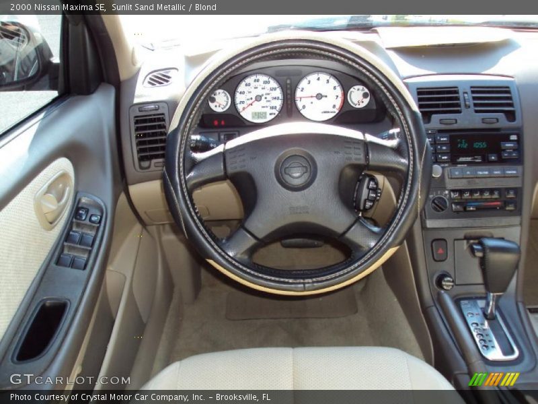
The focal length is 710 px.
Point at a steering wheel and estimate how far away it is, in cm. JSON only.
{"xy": [298, 172], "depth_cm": 103.9}
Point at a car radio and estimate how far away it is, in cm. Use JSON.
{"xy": [474, 175], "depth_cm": 129.4}
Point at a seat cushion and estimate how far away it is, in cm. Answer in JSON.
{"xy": [301, 371], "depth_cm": 105.8}
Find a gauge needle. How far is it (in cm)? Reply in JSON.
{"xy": [309, 97], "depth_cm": 128.6}
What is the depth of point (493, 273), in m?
1.20
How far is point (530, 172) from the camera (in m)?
1.31
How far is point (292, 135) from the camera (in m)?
1.04
